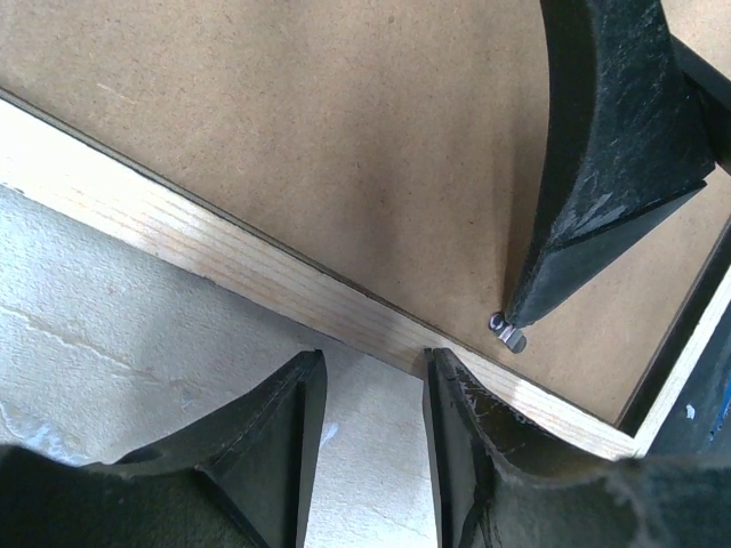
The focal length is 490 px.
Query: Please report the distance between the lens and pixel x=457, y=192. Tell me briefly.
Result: Around 0.151 m.
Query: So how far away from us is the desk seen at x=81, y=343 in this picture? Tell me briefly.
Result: Close to 0.126 m.
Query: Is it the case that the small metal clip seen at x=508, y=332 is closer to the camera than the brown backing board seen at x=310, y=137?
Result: No.
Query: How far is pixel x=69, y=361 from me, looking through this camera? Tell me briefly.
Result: Its depth is about 0.126 m.
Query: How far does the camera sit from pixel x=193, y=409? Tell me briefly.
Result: Its depth is about 0.142 m.
